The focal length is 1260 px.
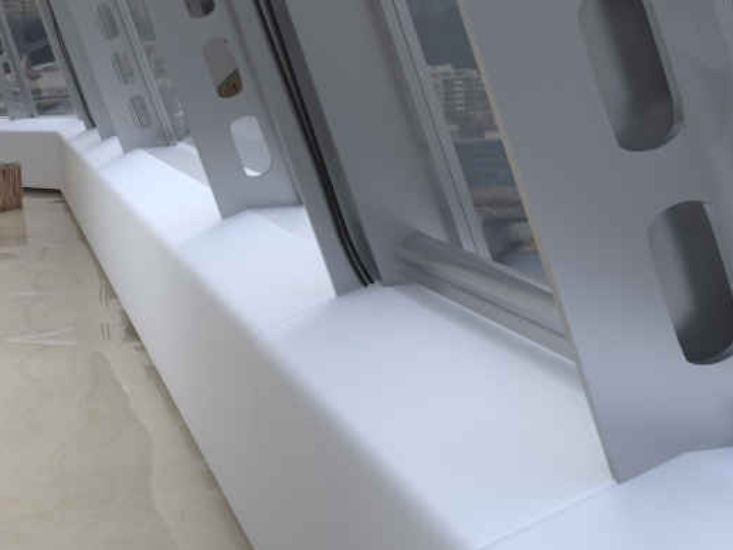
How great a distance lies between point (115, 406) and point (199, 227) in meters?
0.78

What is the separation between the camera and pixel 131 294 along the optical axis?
5773mm

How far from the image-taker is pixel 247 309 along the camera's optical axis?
124 inches

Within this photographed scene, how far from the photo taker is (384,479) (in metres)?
1.99

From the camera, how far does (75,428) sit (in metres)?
4.42

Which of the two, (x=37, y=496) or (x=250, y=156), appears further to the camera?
(x=250, y=156)

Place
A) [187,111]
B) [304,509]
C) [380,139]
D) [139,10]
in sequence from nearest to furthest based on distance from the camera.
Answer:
[304,509] < [380,139] < [187,111] < [139,10]

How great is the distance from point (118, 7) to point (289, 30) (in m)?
5.00

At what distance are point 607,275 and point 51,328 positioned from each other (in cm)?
481

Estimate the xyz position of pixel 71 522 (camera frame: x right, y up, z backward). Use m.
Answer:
(-0.83, -0.70, -3.54)

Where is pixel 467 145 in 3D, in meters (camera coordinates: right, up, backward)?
(0.21, 0.27, -2.67)

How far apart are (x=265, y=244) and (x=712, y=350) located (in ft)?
7.03

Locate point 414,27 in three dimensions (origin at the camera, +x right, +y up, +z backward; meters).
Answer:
(0.10, 0.53, -2.68)

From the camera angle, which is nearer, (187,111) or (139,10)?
(187,111)

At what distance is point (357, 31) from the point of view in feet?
9.18

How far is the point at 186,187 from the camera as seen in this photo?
17.8ft

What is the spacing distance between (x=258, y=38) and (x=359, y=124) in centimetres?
30

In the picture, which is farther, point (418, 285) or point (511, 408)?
point (418, 285)

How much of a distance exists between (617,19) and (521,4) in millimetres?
191

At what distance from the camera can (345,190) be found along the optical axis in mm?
2934

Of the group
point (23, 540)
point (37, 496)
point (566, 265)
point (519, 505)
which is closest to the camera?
point (566, 265)

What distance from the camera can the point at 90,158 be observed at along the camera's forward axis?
27.0 feet

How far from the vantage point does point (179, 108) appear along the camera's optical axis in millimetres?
6832
